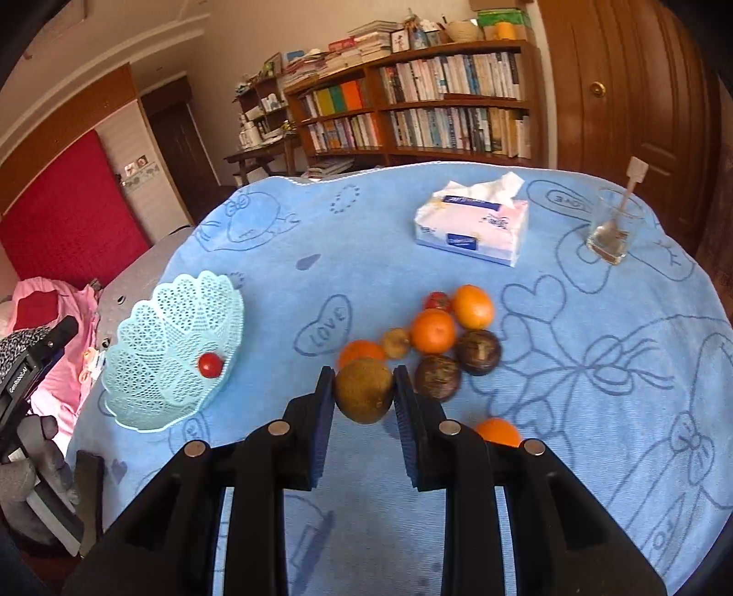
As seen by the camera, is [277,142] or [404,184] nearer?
[404,184]

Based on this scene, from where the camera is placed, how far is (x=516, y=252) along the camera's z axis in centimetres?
27.3

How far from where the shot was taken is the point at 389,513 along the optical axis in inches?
6.09

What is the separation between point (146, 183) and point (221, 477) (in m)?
3.867

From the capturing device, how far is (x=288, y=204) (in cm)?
50.4

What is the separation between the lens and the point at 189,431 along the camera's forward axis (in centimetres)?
23.1

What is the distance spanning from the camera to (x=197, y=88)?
299.8cm

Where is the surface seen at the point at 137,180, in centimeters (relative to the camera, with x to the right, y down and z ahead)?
(-275.6, -148.5, 236.4)

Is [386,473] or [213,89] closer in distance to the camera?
[386,473]

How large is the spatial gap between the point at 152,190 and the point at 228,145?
1.421 m

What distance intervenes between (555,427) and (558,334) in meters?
0.089

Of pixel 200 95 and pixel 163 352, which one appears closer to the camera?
pixel 163 352

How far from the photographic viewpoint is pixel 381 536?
0.143m

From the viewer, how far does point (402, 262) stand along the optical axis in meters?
0.331

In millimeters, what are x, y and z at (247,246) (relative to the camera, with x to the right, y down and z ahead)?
(-194, -93, 437)

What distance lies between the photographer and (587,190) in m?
0.335

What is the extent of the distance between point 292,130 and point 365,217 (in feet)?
6.378

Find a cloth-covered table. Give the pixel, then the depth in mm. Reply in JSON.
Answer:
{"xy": [573, 367], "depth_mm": 187}
